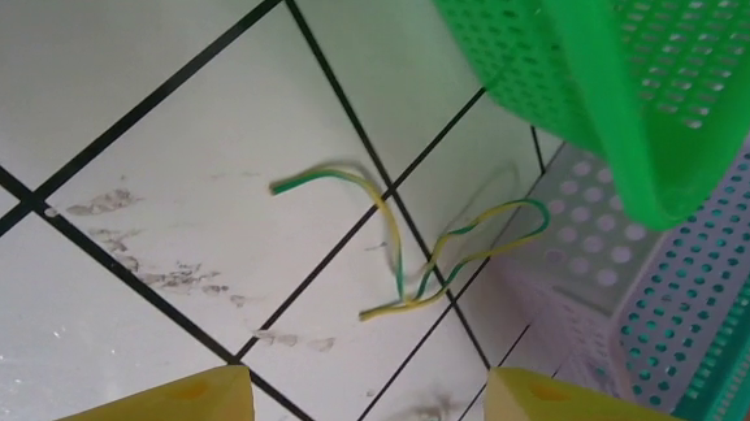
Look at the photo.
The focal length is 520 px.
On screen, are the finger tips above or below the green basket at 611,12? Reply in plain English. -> The finger tips appear below the green basket at 611,12 in the photo.
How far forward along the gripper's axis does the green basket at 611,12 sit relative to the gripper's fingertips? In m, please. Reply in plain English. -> The axial distance from the jaws to the green basket at 611,12 is 0.060 metres.
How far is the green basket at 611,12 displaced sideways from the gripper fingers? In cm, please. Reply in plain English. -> The lateral offset of the green basket at 611,12 from the gripper fingertips is 5.8 centimetres to the right.
